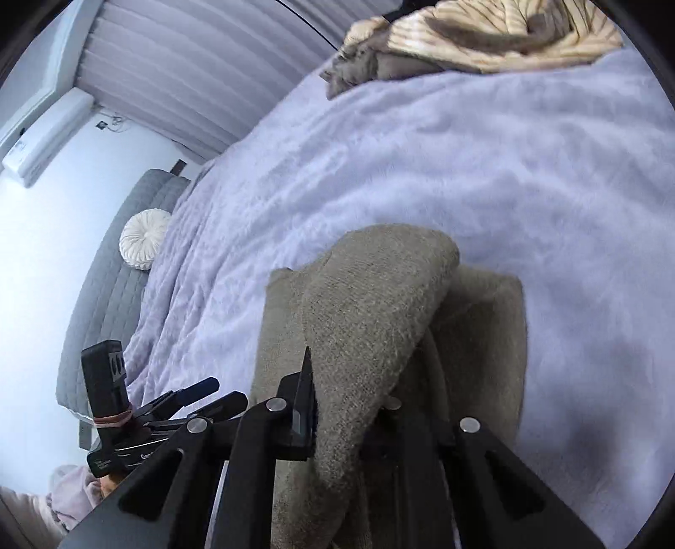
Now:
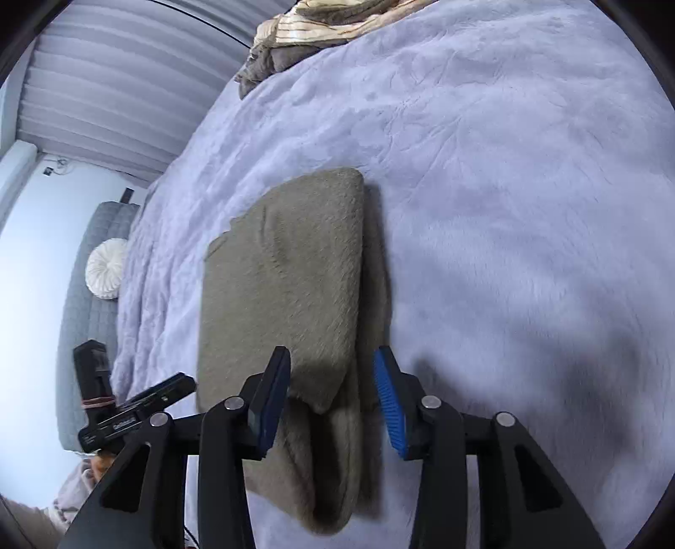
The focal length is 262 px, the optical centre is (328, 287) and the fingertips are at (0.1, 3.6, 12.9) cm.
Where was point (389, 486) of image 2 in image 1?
out of view
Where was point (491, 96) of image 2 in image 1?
[659, 234]
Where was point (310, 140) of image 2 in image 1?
[453, 192]
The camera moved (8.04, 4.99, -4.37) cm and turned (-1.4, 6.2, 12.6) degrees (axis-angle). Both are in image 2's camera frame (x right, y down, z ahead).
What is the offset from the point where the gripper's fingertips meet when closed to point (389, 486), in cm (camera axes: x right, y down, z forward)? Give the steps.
Same point in image 1: out of view, so can't triangulate
Estimated depth ~ 12.1 cm
Right of the camera ~ 3.7 cm
Down from the camera ~ 12.1 cm
Offset = (right, down, depth) - fingertips = (3.7, 12.1, 12.1) - (0.1, 3.6, 12.9) = (3.6, 8.5, -0.8) cm
Between the fingers? no
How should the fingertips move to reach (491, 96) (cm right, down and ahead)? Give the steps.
Same point in image 1: (659, 234)
Lens distortion: too large to triangulate
Estimated depth ~ 11.5 cm
Right of the camera ~ 11.1 cm
Down from the camera ~ -13.0 cm
Offset = (right, down, depth) - fingertips = (11.1, -13.0, 11.5) - (0.1, 3.6, 12.9) = (11.0, -16.6, -1.4) cm
Between the fingers? no
